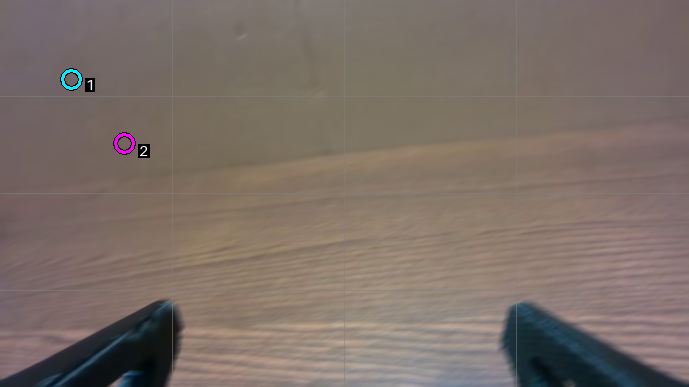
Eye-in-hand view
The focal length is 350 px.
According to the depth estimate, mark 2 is 65.7 centimetres from the camera.
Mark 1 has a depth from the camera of 59.7 centimetres.
